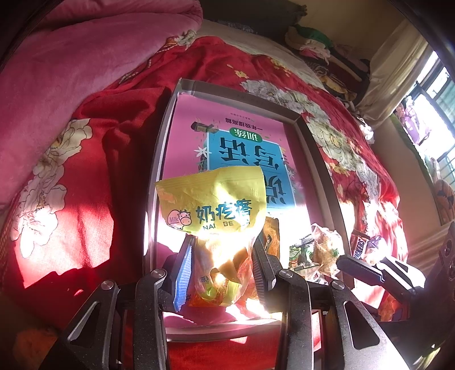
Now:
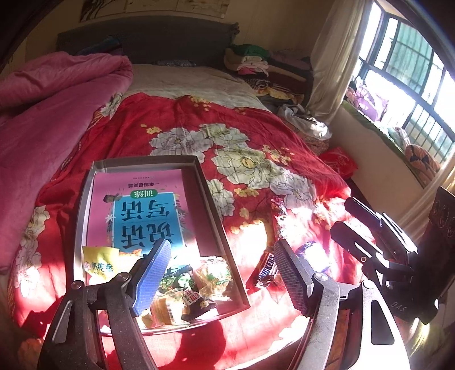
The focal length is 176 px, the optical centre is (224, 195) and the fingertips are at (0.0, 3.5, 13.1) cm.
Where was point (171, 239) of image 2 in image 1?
[284, 199]
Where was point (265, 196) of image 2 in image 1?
[353, 179]
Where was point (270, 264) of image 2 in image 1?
[360, 248]
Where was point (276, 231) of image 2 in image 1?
[361, 217]
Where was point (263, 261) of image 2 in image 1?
[353, 243]
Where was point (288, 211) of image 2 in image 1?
[367, 200]
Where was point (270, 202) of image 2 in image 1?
[358, 186]
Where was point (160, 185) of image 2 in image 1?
[264, 132]
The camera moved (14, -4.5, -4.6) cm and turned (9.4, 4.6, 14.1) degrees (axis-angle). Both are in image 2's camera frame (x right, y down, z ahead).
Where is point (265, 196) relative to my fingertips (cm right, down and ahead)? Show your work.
Match in image 1: (353, 179)
Lens distortion: too large to triangulate
Depth by eye ≈ 35.0 cm
Right of the camera ≈ 8.5 cm
Down from the camera ≈ 0.2 cm
Offset = (right, down, depth) − fingertips = (8.5, 0.2, 35.0) − (0.0, 3.5, 13.1) = (8.5, -3.3, 21.9) cm
Between the fingers? no
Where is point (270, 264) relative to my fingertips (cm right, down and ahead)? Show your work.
Match in image 1: (360, 248)
Lens distortion: too large to triangulate
Depth by eye ≈ 25.2 cm
Right of the camera ≈ 7.2 cm
Down from the camera ≈ 10.8 cm
Offset = (right, down, depth) − fingertips = (7.2, 10.8, 25.2) − (0.0, 3.5, 13.1) = (7.2, 7.3, 12.1) cm
Between the fingers? no
